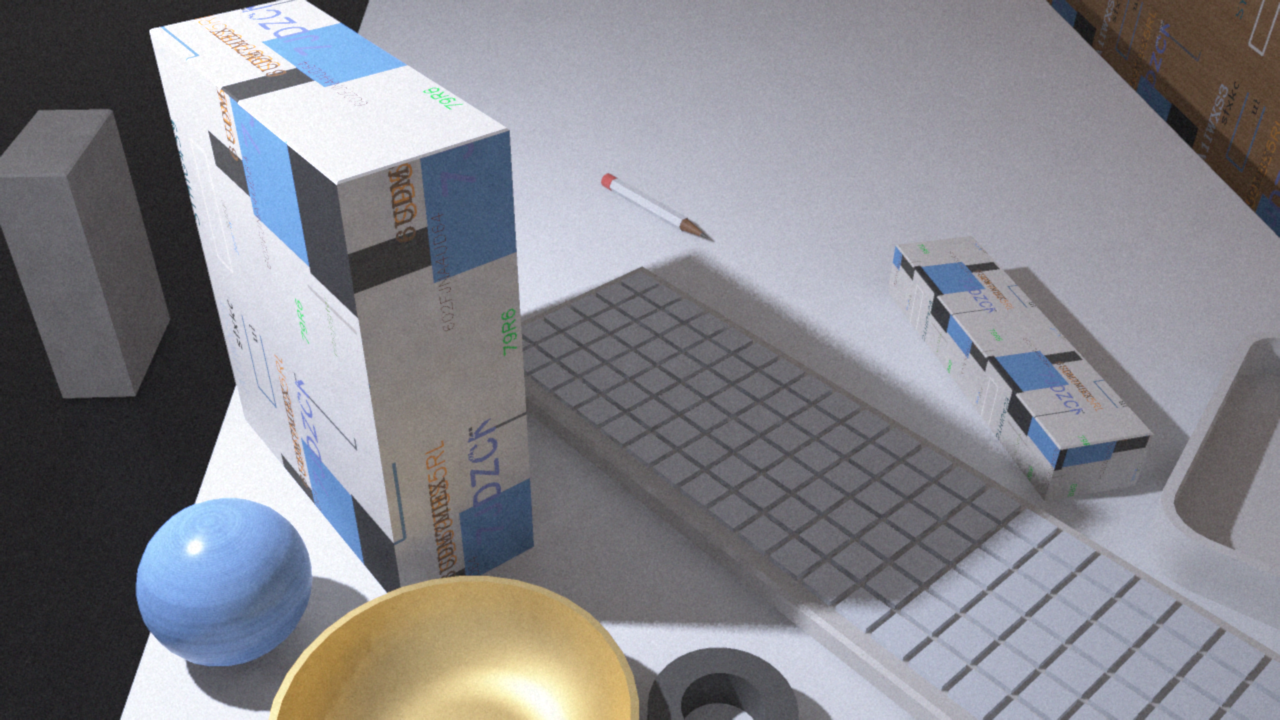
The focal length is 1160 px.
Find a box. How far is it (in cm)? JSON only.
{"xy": [1018, 370], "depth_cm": 58.9}
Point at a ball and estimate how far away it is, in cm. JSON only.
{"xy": [224, 582], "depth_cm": 43.8}
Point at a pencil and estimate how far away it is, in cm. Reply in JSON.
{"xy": [650, 205], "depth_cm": 77.5}
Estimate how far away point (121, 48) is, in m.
3.259
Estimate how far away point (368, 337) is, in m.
0.413
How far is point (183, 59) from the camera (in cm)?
45.6
